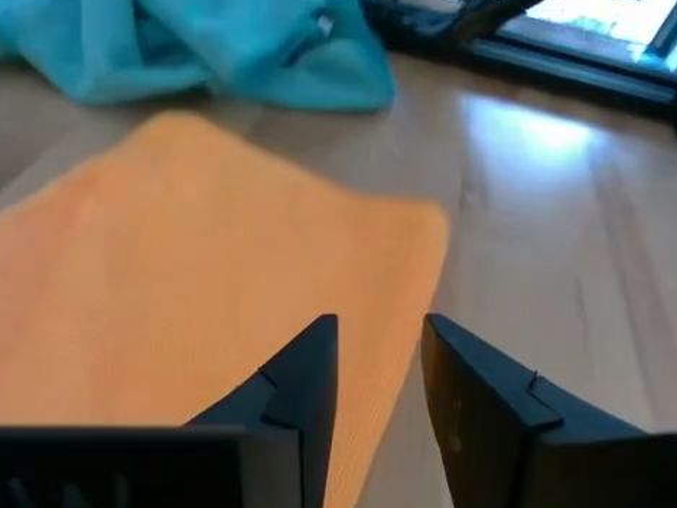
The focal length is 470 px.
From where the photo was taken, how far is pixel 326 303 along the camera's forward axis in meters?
0.224

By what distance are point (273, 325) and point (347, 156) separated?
0.459 ft

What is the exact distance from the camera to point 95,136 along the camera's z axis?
280 mm

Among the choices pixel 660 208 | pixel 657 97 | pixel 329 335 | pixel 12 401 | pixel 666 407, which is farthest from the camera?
pixel 657 97

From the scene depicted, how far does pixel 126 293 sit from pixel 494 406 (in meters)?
0.185

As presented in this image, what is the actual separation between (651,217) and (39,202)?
0.377 meters

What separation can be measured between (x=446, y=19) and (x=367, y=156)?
0.203m

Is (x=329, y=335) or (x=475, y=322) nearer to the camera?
(x=329, y=335)

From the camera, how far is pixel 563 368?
0.220 meters

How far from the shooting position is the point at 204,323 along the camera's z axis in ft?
0.675

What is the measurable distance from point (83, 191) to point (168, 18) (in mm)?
122

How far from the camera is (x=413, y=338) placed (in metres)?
0.218

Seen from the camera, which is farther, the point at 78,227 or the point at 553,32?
the point at 553,32

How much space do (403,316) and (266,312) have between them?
0.066 metres

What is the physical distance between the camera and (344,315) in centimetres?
22.1

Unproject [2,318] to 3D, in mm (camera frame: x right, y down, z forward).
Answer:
(-140, 27, 192)

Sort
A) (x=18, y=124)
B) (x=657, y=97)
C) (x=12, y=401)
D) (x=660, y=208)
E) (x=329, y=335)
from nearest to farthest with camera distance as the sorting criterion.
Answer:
(x=329, y=335), (x=12, y=401), (x=18, y=124), (x=660, y=208), (x=657, y=97)

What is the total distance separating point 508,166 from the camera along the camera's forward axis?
33.1cm

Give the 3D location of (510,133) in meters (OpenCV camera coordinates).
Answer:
(0.134, -0.094, 0.364)

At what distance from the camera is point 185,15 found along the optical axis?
0.935ft

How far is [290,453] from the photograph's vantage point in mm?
51

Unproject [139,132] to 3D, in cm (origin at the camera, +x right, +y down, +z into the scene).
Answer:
(-12.4, -7.6, 29.0)

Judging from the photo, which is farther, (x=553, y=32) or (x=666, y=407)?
(x=553, y=32)
